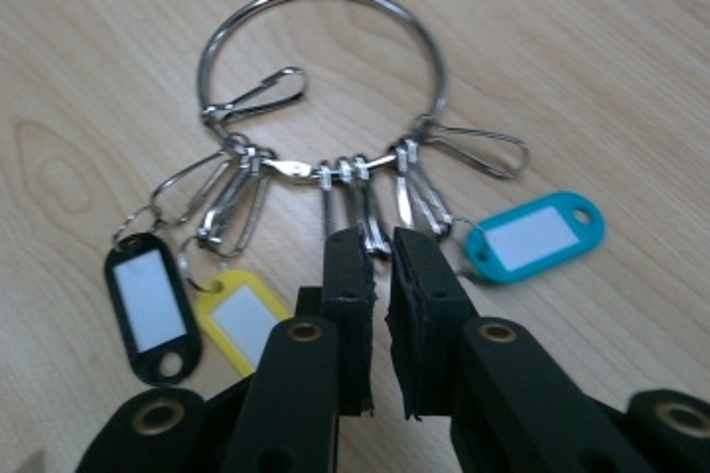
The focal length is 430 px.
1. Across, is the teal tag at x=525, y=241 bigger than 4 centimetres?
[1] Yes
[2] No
2
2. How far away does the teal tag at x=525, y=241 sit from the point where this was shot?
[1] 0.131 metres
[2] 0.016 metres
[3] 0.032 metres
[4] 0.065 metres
1
